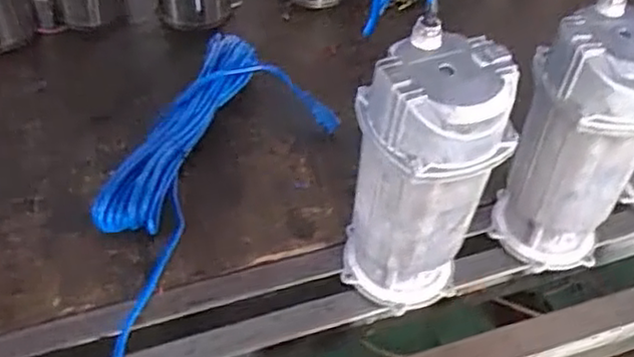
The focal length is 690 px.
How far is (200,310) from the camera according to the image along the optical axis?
76.5cm

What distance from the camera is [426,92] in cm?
56.9

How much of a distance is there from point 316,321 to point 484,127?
0.303m

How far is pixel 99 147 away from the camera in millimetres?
933

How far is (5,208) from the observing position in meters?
0.864

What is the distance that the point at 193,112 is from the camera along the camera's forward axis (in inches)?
36.23

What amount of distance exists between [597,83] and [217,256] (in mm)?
458

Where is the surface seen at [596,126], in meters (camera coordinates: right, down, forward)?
(0.271, -0.050, 0.661)

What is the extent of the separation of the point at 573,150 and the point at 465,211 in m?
0.131

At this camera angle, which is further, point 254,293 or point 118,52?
point 118,52

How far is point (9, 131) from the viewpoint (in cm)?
97.1

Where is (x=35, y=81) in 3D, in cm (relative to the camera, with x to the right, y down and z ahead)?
(-40.7, -14.0, 100.7)

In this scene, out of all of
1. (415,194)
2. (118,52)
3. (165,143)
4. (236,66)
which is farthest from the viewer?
(118,52)

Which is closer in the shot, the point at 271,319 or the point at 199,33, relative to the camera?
the point at 271,319

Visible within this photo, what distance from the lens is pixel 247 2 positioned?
1200 millimetres

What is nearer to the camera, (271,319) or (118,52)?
(271,319)

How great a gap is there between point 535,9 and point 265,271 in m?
1.054

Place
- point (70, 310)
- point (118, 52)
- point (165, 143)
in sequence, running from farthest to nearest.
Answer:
point (118, 52) → point (165, 143) → point (70, 310)

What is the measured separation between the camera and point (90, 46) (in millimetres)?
1079

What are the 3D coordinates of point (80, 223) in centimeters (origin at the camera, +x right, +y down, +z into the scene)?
(-28.7, 5.4, 84.7)

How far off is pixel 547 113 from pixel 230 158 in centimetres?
42.9

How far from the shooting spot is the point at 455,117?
56.8 cm

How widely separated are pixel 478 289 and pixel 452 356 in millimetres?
111
